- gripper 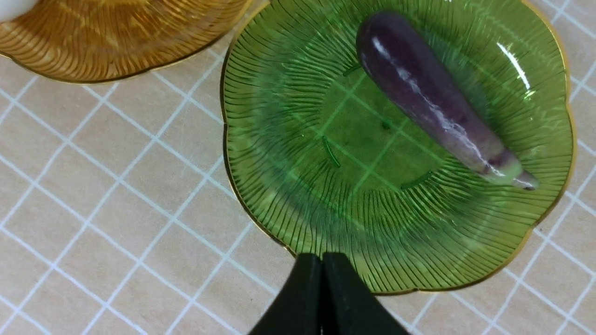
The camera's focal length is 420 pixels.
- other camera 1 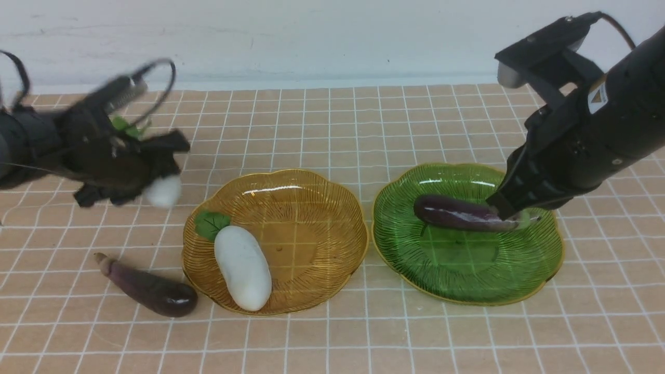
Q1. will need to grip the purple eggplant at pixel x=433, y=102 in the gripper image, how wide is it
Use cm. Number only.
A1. 3.6

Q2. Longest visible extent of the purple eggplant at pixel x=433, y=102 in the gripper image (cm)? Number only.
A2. 14.5

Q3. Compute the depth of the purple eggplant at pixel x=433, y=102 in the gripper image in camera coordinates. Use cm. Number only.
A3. 29.2

